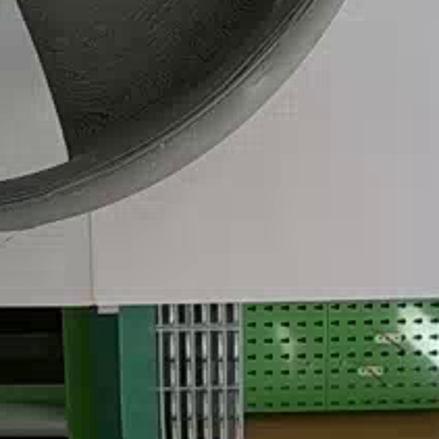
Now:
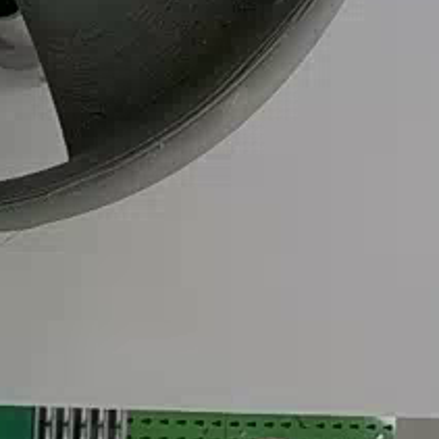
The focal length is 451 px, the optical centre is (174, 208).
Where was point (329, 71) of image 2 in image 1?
out of view
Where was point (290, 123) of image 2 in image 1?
out of view
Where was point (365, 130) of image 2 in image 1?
out of view
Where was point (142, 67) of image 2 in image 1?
moved
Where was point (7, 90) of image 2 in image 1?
hidden
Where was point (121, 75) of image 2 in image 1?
moved
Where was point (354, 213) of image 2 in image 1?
out of view
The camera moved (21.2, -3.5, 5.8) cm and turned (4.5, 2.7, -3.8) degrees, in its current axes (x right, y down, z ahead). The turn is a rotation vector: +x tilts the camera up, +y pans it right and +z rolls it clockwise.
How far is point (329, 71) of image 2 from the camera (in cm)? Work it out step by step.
Match in image 1: out of view, so can't triangulate
Estimated depth ≈ 37.6 cm
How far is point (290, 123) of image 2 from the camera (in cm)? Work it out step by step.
Match in image 1: out of view, so can't triangulate
Estimated depth ≈ 37.5 cm
